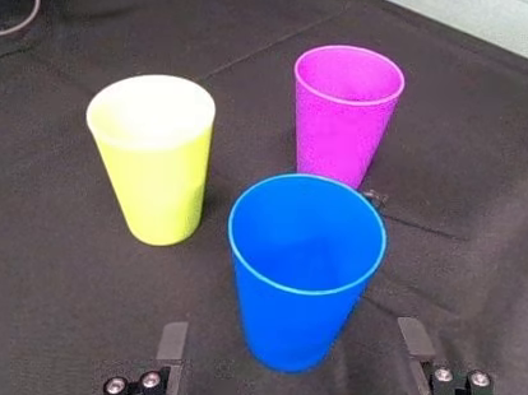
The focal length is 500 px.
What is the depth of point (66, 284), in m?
0.271
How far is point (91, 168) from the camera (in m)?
0.339
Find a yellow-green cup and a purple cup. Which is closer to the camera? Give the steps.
Yellow-green cup: pixel (148, 121), depth: about 28.2 cm
Purple cup: pixel (350, 87), depth: about 33.0 cm
Comparison: 28.2 < 33.0
Closer to the camera: yellow-green cup
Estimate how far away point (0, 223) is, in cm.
29.9
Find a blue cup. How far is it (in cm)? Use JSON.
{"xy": [308, 236], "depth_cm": 24.7}
